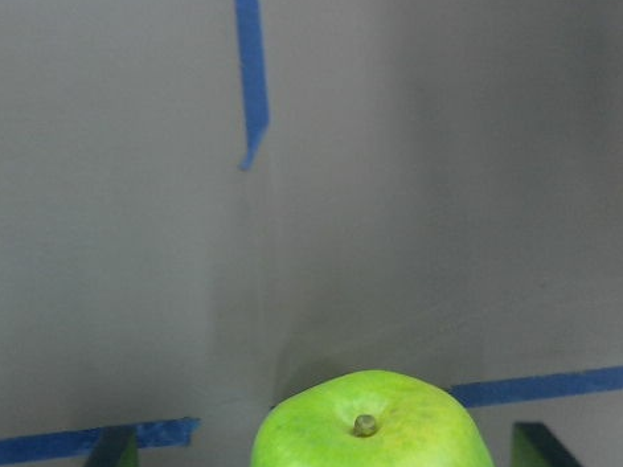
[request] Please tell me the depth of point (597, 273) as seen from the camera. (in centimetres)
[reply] 26.7
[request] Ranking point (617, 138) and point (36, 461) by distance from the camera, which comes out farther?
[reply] point (617, 138)
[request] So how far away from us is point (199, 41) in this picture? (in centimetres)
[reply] 23.8
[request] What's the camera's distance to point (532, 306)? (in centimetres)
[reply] 26.2
